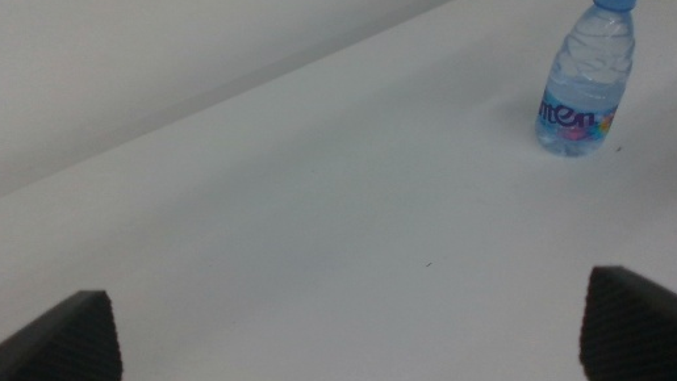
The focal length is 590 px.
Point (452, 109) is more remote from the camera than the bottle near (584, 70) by 113 millimetres.
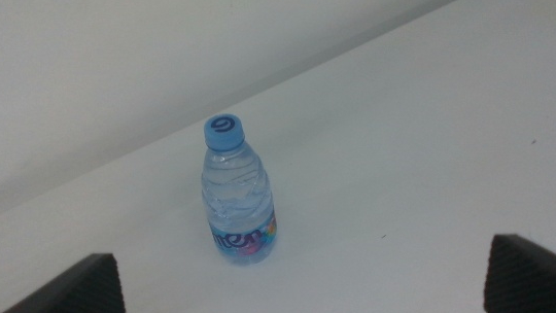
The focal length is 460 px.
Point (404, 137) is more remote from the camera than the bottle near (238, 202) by 167 millimetres.
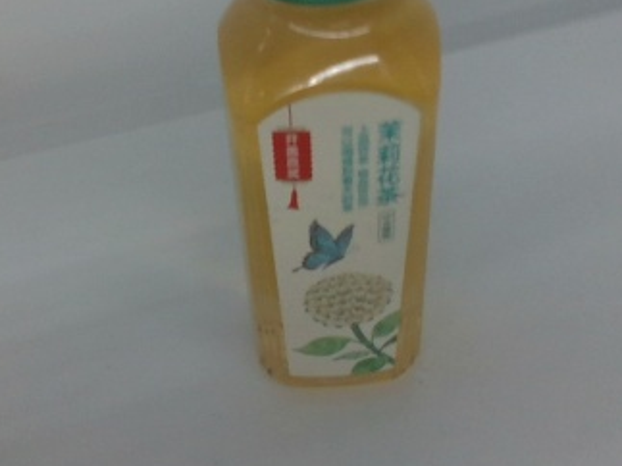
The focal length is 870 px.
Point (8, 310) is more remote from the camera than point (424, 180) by 98 millimetres.
